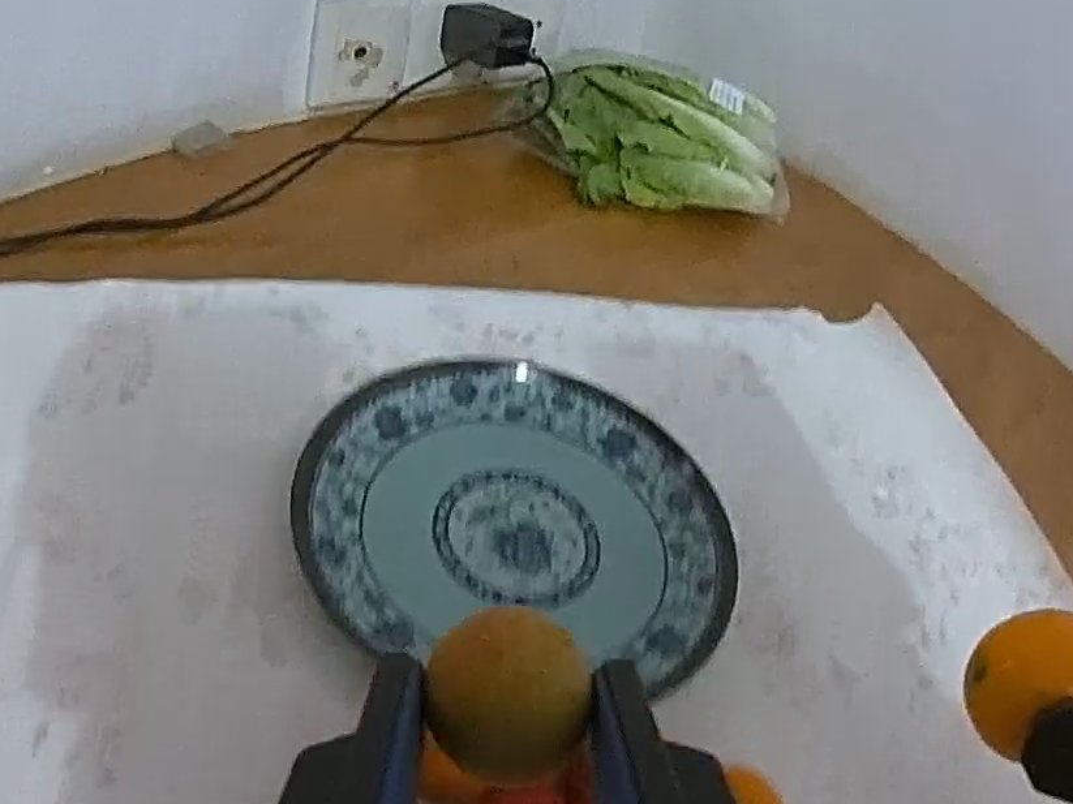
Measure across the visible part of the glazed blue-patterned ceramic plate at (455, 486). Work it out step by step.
Real size ≈ 17.5 cm
Edge pixels: (293, 483), (734, 552)
Size in pixels = √((734 − 293)² + (552 − 483)²) = 446 px
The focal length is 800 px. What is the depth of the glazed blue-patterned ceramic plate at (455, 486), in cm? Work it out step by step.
Distance from the camera = focal length × real size ÷ size in pixels = 800 × 17.5 ÷ 446 = 31.4 cm
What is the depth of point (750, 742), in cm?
27.5
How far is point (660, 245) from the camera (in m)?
0.53
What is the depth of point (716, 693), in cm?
28.7
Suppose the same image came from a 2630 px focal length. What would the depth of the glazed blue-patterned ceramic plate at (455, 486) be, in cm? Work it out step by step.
Distance from the camera = focal length × real size ÷ size in pixels = 2630 × 17.5 ÷ 446 = 103.2 cm
